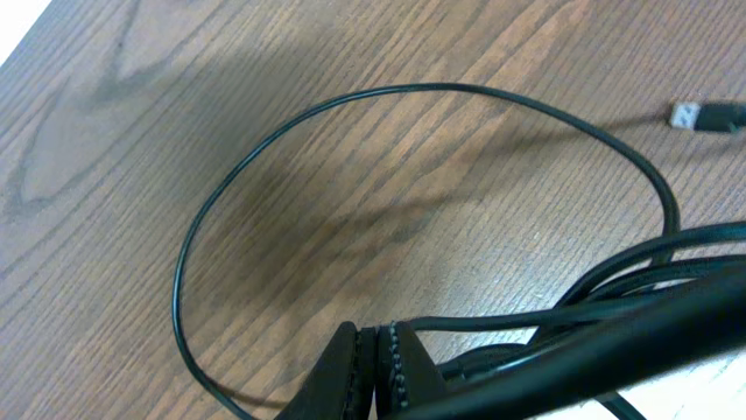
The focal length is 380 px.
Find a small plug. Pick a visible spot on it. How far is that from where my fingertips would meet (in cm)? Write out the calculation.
Where the fingertips would meet: pixel (372, 344), depth ~ 9.5 cm
Small plug: pixel (718, 117), depth ~ 20.0 cm
Ahead = object depth - fingertip depth = 20.0 - 9.5 = 10.5 cm
Right of the fingertips ~ 18.4 cm
Down from the fingertips ~ -8.4 cm
Distance = sqrt(ahead**2 + right**2 + down**2) = sqrt(10.5**2 + 18.4**2 + (-8.4)**2) = 22.8 cm
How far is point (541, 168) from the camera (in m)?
0.213
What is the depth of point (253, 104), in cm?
25.2
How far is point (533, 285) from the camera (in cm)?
20.5
